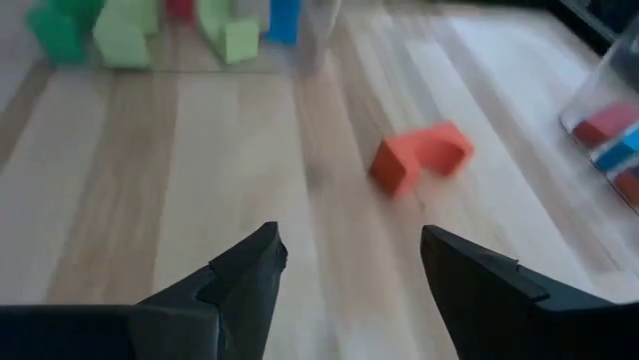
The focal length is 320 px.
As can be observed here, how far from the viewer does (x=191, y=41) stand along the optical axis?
0.916 ft

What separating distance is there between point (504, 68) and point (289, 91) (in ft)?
0.799

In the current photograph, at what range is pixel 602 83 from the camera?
0.277 meters

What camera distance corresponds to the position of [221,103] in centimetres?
24.2

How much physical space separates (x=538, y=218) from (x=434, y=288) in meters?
0.179

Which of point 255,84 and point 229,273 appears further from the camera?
point 255,84

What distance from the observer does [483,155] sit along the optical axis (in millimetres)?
259

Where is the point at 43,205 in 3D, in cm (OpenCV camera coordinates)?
(-15.3, 1.4, 17.3)

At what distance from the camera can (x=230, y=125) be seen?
9.07 inches

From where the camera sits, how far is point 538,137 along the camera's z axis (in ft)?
0.937

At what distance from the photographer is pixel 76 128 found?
20.6 centimetres

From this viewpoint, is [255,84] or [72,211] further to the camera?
[255,84]

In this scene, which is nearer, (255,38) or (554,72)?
(255,38)

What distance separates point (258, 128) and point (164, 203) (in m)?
0.083

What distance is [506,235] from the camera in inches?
8.46

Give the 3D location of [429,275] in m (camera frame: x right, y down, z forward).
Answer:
(0.031, 0.029, 0.098)

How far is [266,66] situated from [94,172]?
15.4 cm
